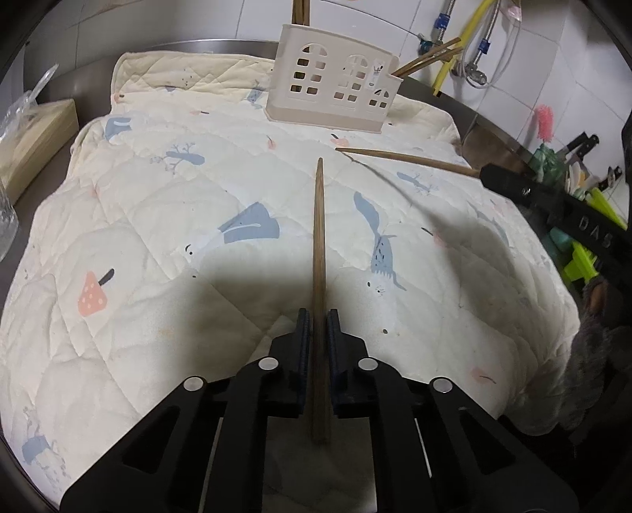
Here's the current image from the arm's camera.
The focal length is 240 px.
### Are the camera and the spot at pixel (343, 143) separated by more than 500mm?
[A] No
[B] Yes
A

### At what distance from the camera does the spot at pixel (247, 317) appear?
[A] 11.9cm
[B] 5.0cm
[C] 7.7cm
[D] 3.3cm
A

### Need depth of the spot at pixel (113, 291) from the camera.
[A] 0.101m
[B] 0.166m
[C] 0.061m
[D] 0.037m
A

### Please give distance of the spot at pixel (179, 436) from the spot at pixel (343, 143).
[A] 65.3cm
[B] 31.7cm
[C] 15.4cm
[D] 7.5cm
B

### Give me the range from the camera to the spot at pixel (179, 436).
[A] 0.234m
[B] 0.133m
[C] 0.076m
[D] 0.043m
D

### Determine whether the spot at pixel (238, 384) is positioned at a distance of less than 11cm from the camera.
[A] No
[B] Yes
B

